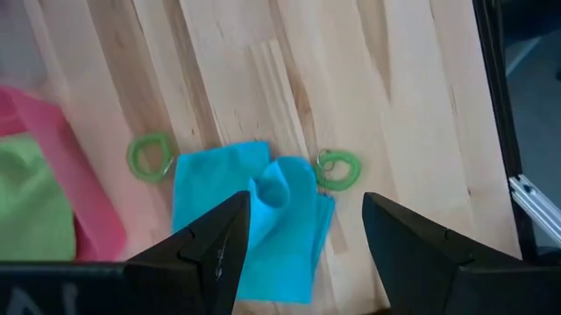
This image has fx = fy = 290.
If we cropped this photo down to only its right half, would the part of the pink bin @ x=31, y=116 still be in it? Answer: no
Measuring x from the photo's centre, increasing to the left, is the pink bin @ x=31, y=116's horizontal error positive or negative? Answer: positive
